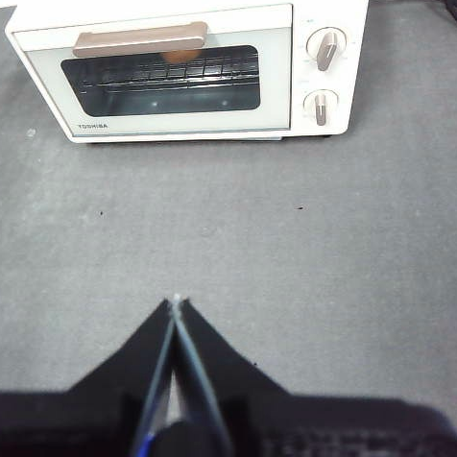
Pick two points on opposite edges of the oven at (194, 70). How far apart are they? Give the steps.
Actual span ≈ 36.2 cm
Opposite edges: (27, 70), (357, 70)
Span in the image = 357 − 27 = 330 px
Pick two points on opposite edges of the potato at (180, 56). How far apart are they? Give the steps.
Actual span ≈ 3.8 cm
Opposite edges: (164, 58), (198, 54)
Span in the image = √((198 − 164)² + (58 − 54)²) = 34 px
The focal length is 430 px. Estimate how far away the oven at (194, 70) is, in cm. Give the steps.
Distance = focal length × actual span ÷ span in the image = 430 × 36.2 ÷ 330 = 47.2 cm
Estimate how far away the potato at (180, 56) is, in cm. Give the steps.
Distance = focal length × actual span ÷ span in the image = 430 × 3.8 ÷ 34 = 48.1 cm
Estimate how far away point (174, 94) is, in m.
0.510
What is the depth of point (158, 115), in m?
0.542
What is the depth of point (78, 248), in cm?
53.9
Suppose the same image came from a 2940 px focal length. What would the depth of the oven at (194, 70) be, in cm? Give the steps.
Distance = focal length × actual span ÷ span in the image = 2940 × 36.2 ÷ 330 = 322.5 cm
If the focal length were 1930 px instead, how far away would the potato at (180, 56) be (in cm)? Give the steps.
Distance = focal length × actual span ÷ span in the image = 1930 × 3.8 ÷ 34 = 215.7 cm
